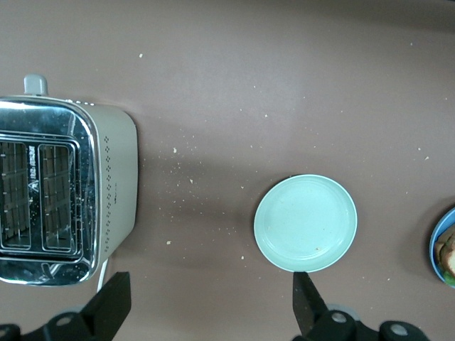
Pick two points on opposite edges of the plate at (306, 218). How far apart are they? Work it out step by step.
True size: about 20.0 cm
Edges: (254, 223), (356, 223)
Size in pixels = 356 - 254 = 102 px
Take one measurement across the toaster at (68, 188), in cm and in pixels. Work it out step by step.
True size: about 24.3 cm
Edges: (68, 99), (68, 284)
Size in pixels = 284 - 99 = 185 px
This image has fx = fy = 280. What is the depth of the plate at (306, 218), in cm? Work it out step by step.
Distance = focal length * true size / size in pixels = 280 * 20.0 / 102 = 54.9 cm
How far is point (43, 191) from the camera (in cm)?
34.6
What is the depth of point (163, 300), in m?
0.57
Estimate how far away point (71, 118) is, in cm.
32.6
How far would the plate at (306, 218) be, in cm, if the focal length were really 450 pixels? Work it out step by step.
Distance = focal length * true size / size in pixels = 450 * 20.0 / 102 = 88.2 cm
